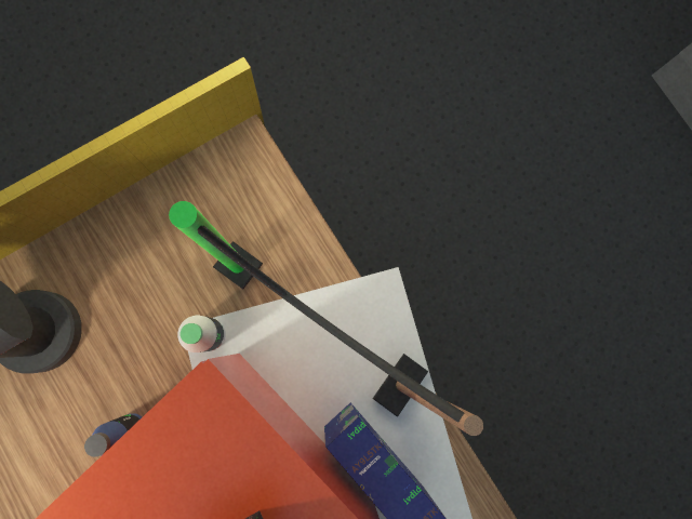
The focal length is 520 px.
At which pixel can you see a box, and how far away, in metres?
(377, 468), 0.705 metres

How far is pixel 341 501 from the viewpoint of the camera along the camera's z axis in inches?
24.30

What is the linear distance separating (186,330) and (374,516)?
370 millimetres

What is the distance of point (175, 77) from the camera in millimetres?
1616

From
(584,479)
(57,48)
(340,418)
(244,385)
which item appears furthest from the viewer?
(57,48)

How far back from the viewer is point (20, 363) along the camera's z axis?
831 millimetres

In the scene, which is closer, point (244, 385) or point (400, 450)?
point (244, 385)

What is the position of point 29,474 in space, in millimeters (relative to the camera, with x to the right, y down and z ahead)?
(-506, 343, 840)

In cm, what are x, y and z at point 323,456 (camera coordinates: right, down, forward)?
(-3.2, 28.6, 76.1)

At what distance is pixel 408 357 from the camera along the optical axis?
34.84 inches

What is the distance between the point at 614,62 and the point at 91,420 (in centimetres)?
178.6

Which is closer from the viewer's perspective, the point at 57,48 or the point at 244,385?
the point at 244,385

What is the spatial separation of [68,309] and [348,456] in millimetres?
510

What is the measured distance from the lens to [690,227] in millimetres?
1631

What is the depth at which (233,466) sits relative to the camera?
617mm

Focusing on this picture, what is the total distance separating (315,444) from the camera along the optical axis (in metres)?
0.781

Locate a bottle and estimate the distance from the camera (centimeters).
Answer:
(109, 434), 74.2 centimeters

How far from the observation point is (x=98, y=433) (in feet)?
2.400

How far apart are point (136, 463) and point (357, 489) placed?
0.326 m
